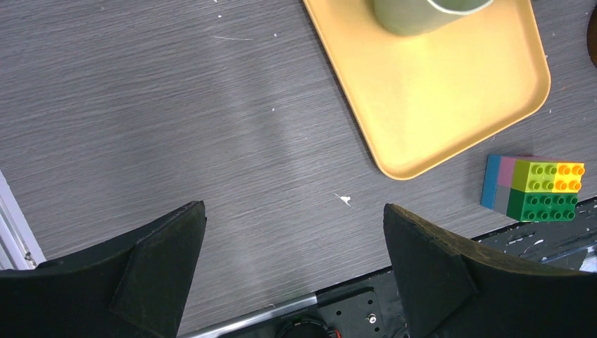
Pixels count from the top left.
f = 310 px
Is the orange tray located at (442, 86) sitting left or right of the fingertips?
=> right
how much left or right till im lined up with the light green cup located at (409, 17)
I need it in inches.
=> right 4
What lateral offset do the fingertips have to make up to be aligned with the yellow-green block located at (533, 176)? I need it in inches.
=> right 10
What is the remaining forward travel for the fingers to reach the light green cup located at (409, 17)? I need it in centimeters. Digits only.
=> 20
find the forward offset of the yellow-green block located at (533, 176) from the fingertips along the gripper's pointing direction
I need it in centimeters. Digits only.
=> 11
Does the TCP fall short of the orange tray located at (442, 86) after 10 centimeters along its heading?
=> Yes
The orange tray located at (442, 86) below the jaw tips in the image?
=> No
